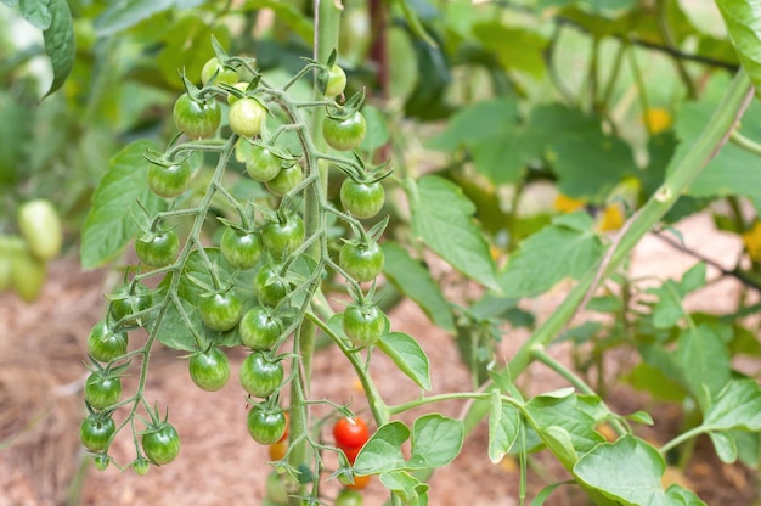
what depth is the green leaf at (118, 206) at
0.834 meters
Depth reading at the cluster of green tomatoes at (244, 251)?
0.629 meters
Depth of the spot at (754, 33) from the viewer?
0.743 meters
How much distance separates the camera from the spot at (575, 246)?
0.930 meters
Next, the distance between the green leaf at (118, 206) and the cluster of green tomatoes at (244, 251).
0.231 meters
Need the closer of the spot at (757, 34) and the spot at (421, 229) to the camera.
the spot at (757, 34)
Determine the distance from the spot at (421, 229) to the spot at (754, 33).
0.249 meters
